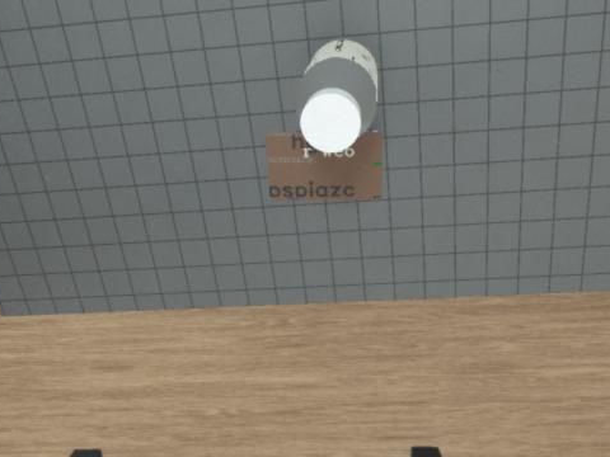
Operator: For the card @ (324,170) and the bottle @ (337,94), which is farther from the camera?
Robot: The card.
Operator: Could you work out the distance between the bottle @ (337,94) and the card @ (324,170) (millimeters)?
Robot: About 163 mm.
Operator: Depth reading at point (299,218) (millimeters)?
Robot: About 483 mm.
